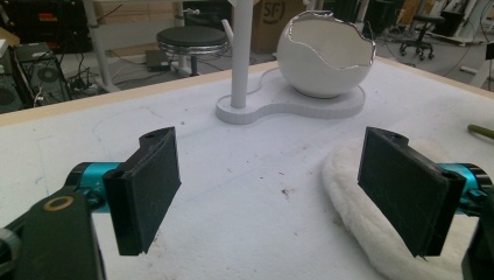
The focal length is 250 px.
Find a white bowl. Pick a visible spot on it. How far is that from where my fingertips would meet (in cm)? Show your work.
Where the fingertips would meet: at (268, 156), depth ~ 11.4 cm
White bowl: at (338, 69), depth ~ 31.8 cm
Forward = object depth - fingertip depth = 31.8 - 11.4 = 20.4 cm
Right of the fingertips ~ 10.5 cm
Down from the fingertips ~ -9.7 cm
Distance = sqrt(forward**2 + right**2 + down**2) = sqrt(20.4**2 + 10.5**2 + (-9.7)**2) = 24.9 cm
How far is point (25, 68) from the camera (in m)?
1.254
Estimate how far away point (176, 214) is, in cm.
20.5
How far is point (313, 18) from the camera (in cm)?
37.0
